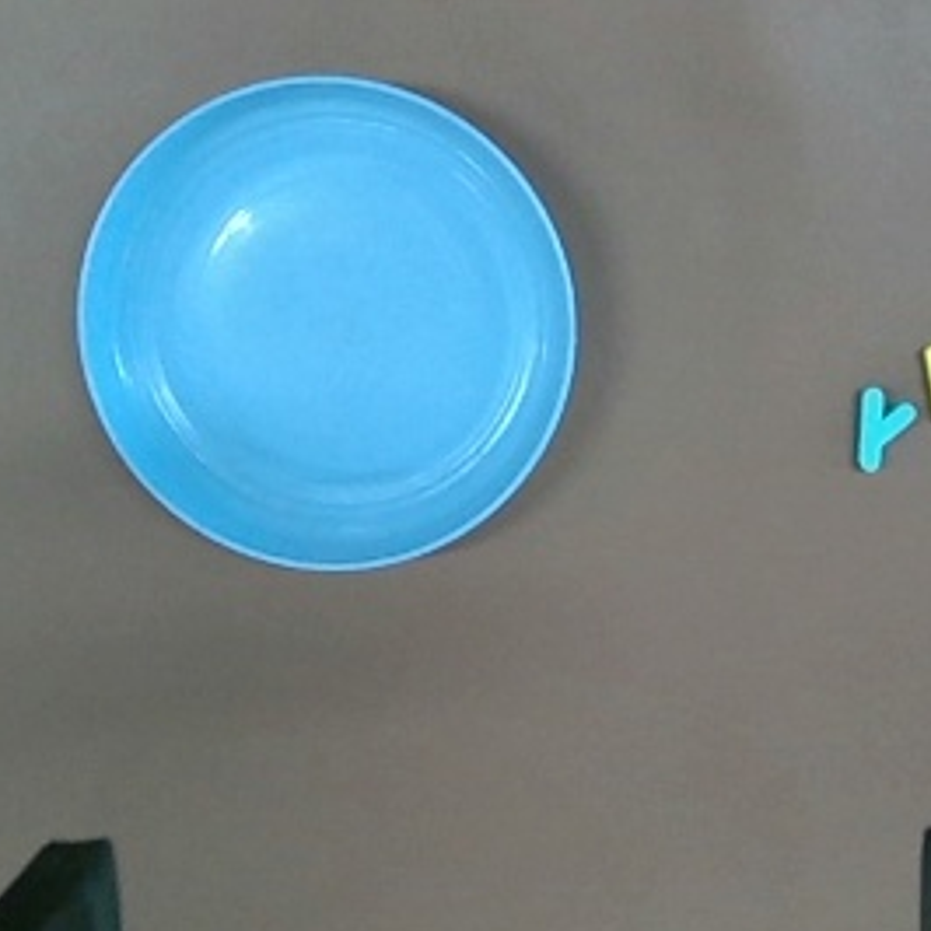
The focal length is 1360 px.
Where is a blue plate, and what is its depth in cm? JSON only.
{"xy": [327, 278], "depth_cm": 55.6}
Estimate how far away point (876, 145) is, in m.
0.551
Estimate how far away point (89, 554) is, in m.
0.576
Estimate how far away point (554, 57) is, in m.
0.547
